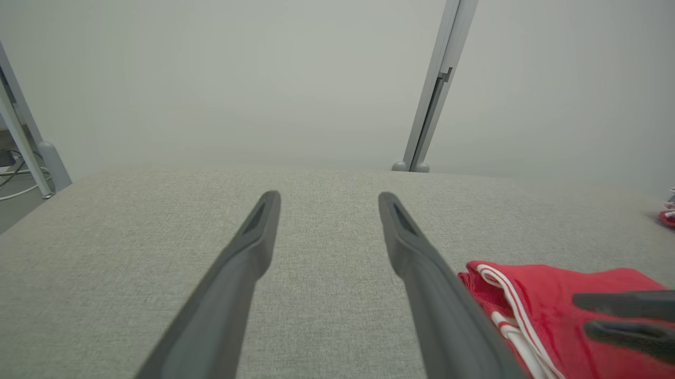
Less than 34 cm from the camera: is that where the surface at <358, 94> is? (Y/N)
N
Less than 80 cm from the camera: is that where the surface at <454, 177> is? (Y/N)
Y
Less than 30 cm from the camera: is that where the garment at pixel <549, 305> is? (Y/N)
Y
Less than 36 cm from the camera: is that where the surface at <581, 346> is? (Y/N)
Y
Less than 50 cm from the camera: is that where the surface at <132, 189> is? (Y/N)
Y
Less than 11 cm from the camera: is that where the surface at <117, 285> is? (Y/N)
N
